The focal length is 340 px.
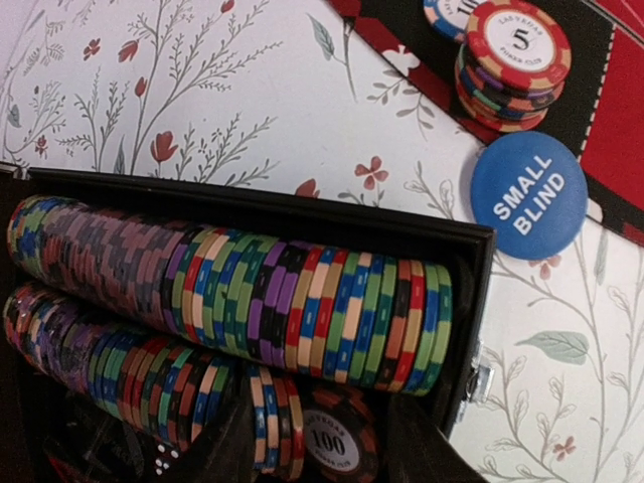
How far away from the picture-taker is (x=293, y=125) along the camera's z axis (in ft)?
0.439

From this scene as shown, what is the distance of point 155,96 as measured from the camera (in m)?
0.149

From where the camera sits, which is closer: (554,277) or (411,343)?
(411,343)

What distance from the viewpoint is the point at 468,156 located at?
11.9cm

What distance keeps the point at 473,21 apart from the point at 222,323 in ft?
0.416

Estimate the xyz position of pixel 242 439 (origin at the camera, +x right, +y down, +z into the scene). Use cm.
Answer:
(-2.1, 5.5, 8.1)

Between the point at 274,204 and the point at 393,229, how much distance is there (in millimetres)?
35

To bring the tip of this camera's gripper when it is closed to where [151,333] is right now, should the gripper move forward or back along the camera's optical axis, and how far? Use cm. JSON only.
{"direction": "forward", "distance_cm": 1.8}

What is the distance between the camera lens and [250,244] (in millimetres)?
96

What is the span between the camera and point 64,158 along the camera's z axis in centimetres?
16.3

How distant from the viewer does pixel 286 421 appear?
89 mm

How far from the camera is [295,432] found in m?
0.088

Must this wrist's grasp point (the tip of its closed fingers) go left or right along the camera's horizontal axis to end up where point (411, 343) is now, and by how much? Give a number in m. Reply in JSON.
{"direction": "right", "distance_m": 0.022}

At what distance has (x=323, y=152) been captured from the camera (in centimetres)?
13.1

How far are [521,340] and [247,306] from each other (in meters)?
0.102

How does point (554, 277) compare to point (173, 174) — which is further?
point (173, 174)

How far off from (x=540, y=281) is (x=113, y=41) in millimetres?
255

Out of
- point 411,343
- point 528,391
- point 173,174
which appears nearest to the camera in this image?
point 411,343

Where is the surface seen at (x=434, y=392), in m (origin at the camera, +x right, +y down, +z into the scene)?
(0.032, 0.043, 0.084)

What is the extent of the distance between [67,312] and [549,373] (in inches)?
7.78

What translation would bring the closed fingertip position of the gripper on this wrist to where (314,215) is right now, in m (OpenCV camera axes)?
(-0.002, -0.058, 0.005)

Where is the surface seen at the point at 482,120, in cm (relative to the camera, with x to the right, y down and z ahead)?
(6.1, -4.3, 11.3)

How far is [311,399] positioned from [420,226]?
0.193 feet

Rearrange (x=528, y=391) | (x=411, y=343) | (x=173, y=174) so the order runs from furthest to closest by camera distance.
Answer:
(x=173, y=174) → (x=528, y=391) → (x=411, y=343)

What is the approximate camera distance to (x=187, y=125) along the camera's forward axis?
14.4cm

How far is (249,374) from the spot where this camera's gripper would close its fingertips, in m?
0.024
